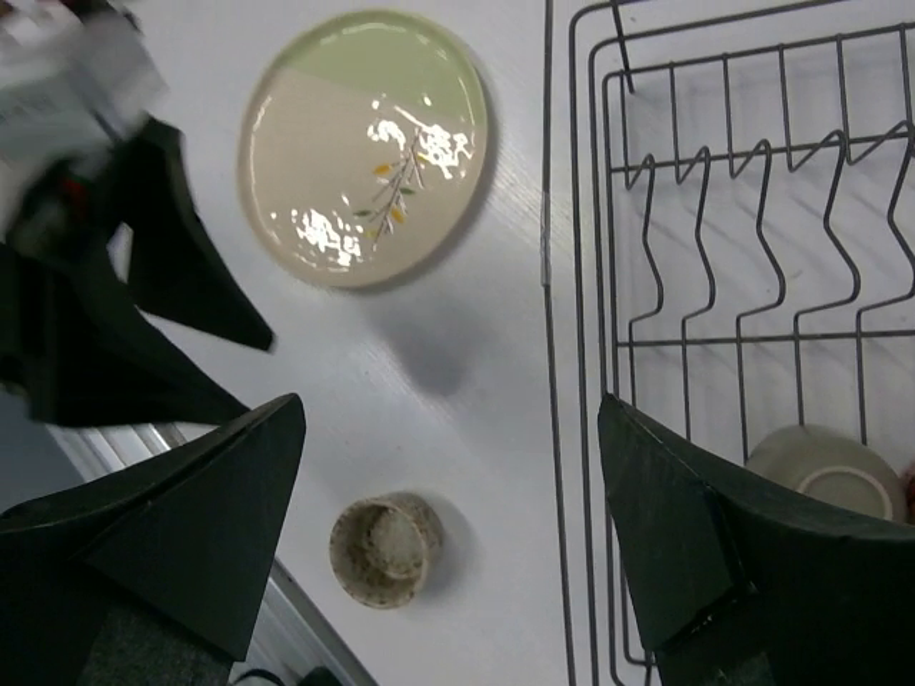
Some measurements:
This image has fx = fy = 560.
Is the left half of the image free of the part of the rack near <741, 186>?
yes

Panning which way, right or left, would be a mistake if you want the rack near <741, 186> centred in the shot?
left

